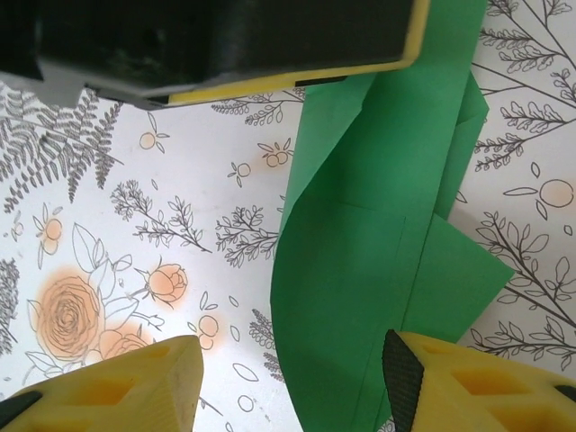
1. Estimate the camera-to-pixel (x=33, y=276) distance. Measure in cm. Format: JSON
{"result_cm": 17}
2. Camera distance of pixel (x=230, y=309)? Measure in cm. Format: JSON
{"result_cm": 14}
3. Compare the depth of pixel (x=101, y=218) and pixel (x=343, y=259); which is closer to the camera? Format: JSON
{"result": "pixel (x=343, y=259)"}
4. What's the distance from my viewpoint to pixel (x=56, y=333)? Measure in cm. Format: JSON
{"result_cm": 16}
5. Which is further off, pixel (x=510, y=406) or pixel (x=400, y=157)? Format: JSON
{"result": "pixel (x=400, y=157)"}
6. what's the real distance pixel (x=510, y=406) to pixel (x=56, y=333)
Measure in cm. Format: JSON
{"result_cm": 18}
